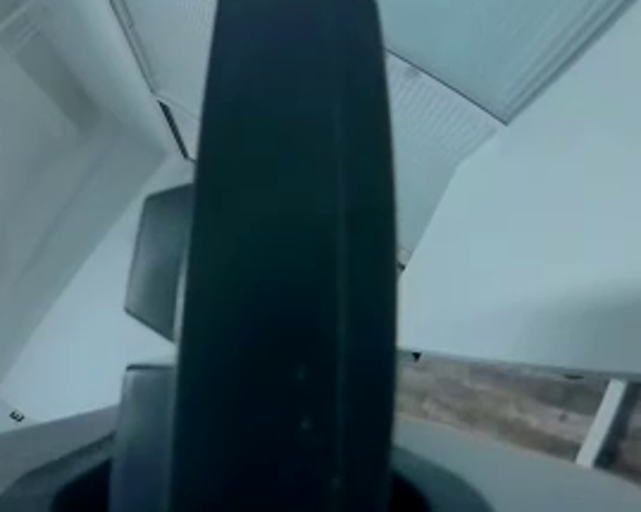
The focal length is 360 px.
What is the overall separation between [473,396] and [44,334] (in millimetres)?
2821

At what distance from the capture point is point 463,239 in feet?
2.627

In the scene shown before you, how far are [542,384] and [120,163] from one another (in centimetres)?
279.7

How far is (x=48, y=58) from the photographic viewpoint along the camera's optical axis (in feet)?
5.614

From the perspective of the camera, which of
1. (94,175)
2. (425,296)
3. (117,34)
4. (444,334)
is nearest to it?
(444,334)

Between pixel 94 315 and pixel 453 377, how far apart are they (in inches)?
92.14

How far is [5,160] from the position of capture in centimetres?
184.1

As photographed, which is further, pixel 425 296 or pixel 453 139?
pixel 453 139

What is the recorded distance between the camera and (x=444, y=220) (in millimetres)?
986

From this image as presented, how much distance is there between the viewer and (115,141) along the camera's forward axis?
2332mm

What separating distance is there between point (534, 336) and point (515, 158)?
44.0cm

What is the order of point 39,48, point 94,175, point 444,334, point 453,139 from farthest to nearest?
point 94,175 > point 39,48 > point 453,139 > point 444,334

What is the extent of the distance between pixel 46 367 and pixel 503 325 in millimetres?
2912

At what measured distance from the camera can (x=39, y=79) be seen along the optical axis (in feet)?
5.806

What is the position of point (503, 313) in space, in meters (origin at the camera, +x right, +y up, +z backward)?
(0.268, -0.085, -0.520)

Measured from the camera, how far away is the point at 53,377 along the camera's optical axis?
7.080 ft

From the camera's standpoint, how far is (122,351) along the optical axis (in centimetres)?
221.1

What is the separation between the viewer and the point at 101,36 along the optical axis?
1.299m

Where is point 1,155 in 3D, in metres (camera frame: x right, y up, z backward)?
(-2.149, 0.663, -1.788)

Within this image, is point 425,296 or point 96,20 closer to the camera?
point 425,296

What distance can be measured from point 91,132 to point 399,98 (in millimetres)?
2451

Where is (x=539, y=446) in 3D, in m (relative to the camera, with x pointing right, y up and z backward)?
(0.791, -0.669, -1.165)

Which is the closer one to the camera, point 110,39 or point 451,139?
point 451,139
